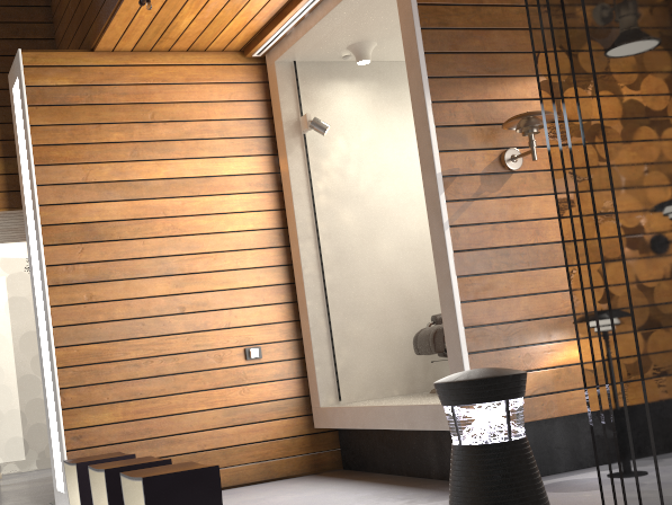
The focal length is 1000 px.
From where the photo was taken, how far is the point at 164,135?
6.87m

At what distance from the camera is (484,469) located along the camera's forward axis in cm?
281

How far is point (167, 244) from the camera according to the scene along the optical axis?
6.75 metres

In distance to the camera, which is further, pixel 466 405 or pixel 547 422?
pixel 547 422

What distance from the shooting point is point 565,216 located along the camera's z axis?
2832 mm

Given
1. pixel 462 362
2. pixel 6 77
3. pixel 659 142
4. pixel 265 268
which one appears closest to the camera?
pixel 659 142

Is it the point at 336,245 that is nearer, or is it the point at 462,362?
the point at 462,362

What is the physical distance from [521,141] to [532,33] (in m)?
2.74

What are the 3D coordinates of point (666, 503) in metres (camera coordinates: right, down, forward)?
(0.83, 0.63, 2.55)

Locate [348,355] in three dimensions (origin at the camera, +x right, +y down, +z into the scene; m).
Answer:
(0.09, 0.72, 7.01)

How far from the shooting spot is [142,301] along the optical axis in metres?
6.62

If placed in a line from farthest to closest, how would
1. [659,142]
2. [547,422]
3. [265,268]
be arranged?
1. [265,268]
2. [547,422]
3. [659,142]

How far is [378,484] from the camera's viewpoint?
19.8 ft

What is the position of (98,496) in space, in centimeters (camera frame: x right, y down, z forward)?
(-124, 128, 510)

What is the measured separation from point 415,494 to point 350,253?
2184 millimetres

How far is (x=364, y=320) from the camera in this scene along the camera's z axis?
7098 millimetres

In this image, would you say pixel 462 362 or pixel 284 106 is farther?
pixel 284 106

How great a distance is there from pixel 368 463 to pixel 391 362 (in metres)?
0.80

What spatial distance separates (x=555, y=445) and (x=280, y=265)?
2.42 m

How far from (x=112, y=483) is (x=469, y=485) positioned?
2.48 meters

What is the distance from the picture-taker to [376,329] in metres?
7.13

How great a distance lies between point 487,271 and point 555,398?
2.55 feet

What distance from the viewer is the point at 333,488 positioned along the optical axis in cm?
607
